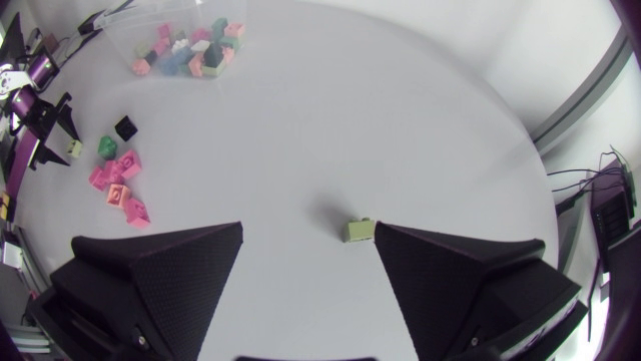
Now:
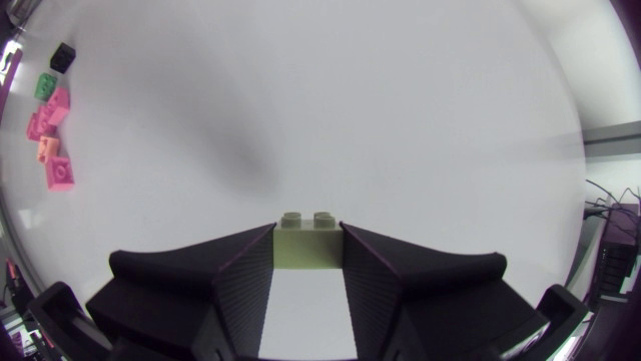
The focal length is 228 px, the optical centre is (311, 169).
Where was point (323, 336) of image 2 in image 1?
[358, 303]
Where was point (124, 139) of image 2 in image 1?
[207, 190]
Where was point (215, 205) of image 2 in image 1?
[280, 222]
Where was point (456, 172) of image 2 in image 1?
[414, 186]
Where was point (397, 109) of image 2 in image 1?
[371, 159]
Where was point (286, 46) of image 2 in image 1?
[306, 134]
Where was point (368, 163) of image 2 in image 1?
[361, 189]
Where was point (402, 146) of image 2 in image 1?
[377, 178]
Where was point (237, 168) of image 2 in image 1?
[291, 200]
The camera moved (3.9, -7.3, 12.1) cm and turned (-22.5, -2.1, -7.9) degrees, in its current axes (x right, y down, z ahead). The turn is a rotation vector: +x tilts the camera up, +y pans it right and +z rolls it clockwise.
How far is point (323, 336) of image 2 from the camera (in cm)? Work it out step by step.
Match in image 1: (358, 303)
Lens distortion: too large to triangulate
Depth by eye ≈ 15.1 cm
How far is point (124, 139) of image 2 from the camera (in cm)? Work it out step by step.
Match in image 1: (207, 190)
Lens distortion: too large to triangulate
Depth by eye ≈ 14.5 cm
